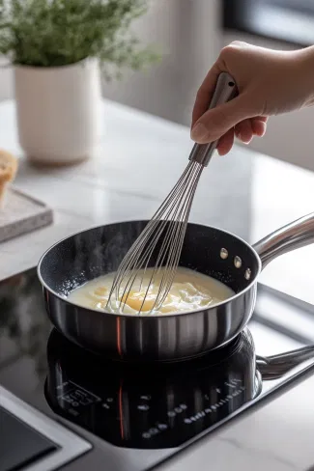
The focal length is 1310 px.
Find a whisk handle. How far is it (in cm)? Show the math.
Pixel: (217, 98)
Endpoints: (199, 162), (229, 74)
Apparent size = √((229 - 199)² + (162 - 74)²) = 93 px
True size ≈ 8.3 cm
Distance = focal length · true size / apparent size = 1310 · 8.3 / 93 = 116.9 cm
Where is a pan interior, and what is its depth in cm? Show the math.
Pixel: (118, 242)
Endpoints: (42, 258), (255, 254)
Apparent size = √((255 - 42)² + (258 - 254)²) = 213 px
True size ≈ 20.1 cm
Distance = focal length · true size / apparent size = 1310 · 20.1 / 213 = 123.6 cm
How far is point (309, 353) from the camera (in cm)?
114.8
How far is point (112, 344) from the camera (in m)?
1.095
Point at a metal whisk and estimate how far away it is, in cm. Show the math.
Pixel: (167, 223)
Endpoints: (121, 310), (233, 80)
Apparent size = √((233 - 121)² + (310 - 80)²) = 256 px
True size ≈ 23.6 cm
Distance = focal length · true size / apparent size = 1310 · 23.6 / 256 = 120.8 cm
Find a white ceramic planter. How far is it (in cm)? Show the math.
Pixel: (58, 111)
Endpoints: (54, 164), (62, 67)
Apparent size = √((62 - 54)² + (164 - 67)²) = 97 px
True size ≈ 11.7 cm
Distance = focal length · true size / apparent size = 1310 · 11.7 / 97 = 158.0 cm
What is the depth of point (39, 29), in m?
1.505
